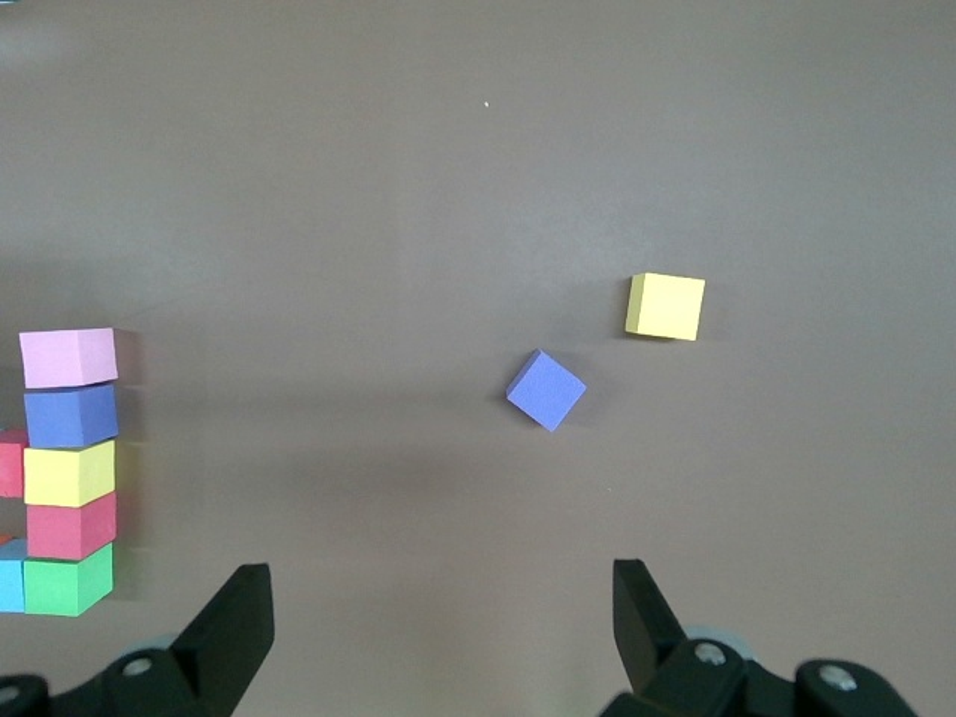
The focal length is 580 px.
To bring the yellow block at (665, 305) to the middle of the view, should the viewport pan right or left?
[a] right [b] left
[a] right
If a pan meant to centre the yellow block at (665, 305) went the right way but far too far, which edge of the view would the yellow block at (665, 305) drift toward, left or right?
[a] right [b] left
[b] left
